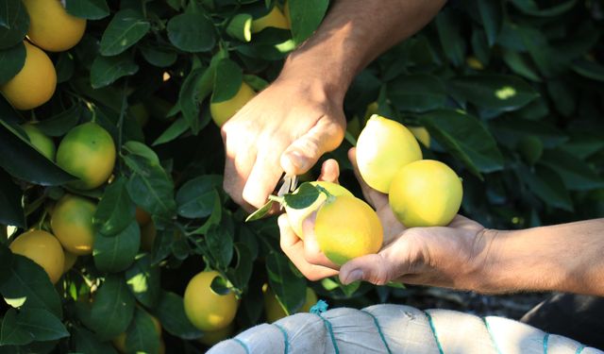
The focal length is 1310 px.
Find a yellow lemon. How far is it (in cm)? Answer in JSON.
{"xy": [384, 151], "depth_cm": 112.7}
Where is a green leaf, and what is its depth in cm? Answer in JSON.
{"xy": [494, 91], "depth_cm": 148.5}
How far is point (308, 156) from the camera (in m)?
1.087
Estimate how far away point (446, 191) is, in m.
1.094
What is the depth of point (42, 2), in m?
1.127
